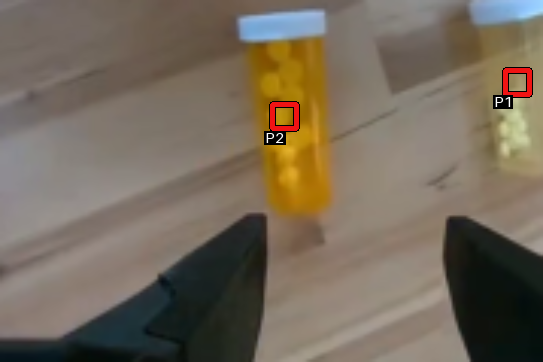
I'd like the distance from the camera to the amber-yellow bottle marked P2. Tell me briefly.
Estimated at 161 mm.
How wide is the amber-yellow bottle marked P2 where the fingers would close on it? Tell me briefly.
Approximately 23 mm.
